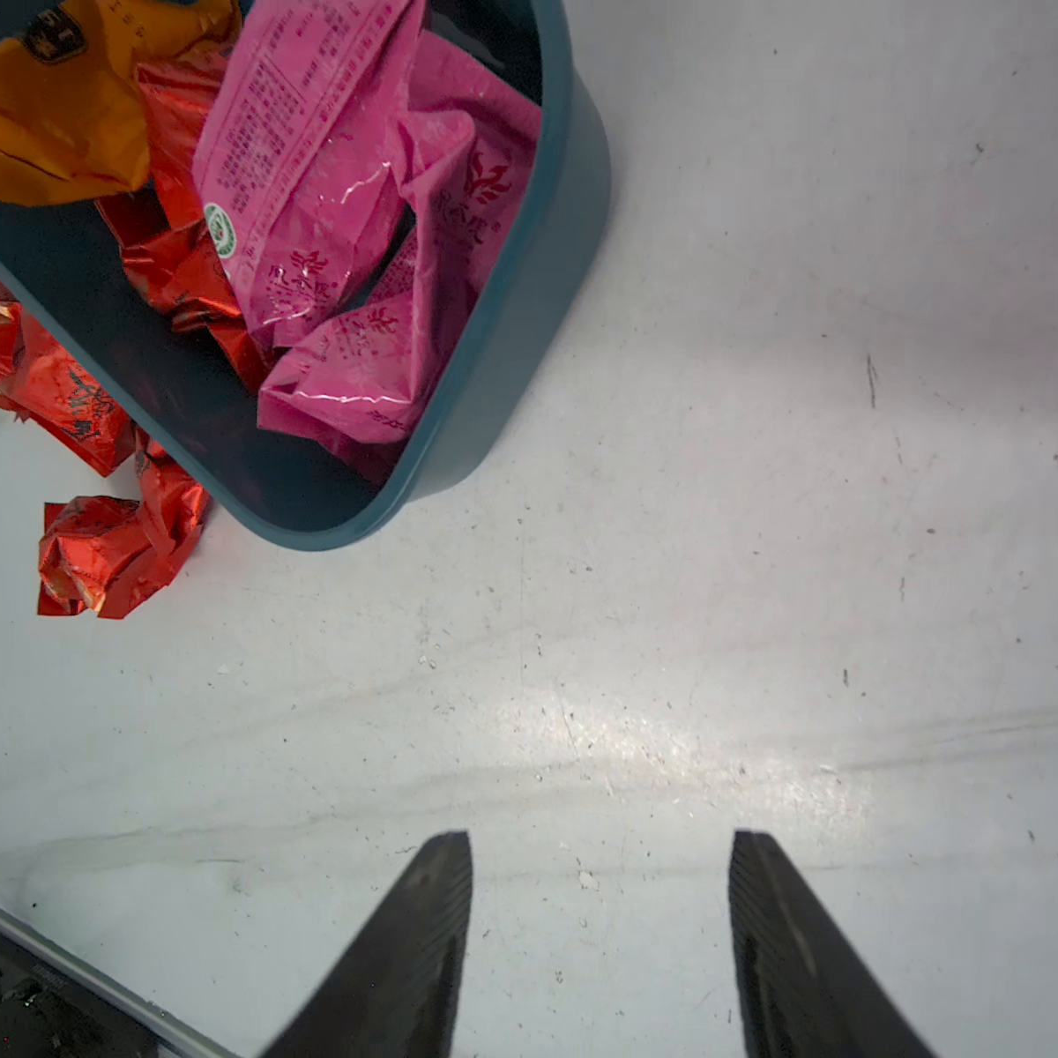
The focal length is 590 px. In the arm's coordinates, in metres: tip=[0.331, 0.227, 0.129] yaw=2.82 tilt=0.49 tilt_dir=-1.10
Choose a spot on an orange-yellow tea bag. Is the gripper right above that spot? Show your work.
Orange-yellow tea bag: at (32, 134)
Going straight down, the gripper lands at: (727, 651)
Gap right in the image ≈ -0.200 m
Gap up in the image ≈ 0.149 m
Image right, in the arm's axes = (cos(yaw), sin(yaw)) = (cos(2.82), sin(2.82)) = (-0.949, 0.316)
Image up, in the arm's axes = (-sin(yaw), cos(yaw)) = (-0.316, -0.949)
Move = gap right * image right + gap up * image up = -0.200 * (-0.949, 0.316) + 0.149 * (-0.316, -0.949) = (0.143, -0.205) m
Target = tip + move = (0.331, 0.227) + (0.143, -0.205) = (0.474, 0.022) m
Length of the move = sqrt(0.143^2 + (-0.205)^2) = 0.250 m
Lined up (within 0.02 m)? 0.250 >= 0.02, so no
